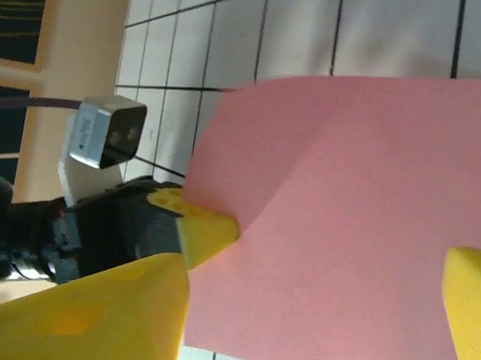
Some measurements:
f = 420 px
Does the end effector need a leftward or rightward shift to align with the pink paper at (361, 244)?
right
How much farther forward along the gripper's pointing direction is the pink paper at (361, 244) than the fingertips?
131mm
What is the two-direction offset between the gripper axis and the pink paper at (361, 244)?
right by 34mm, then down by 115mm
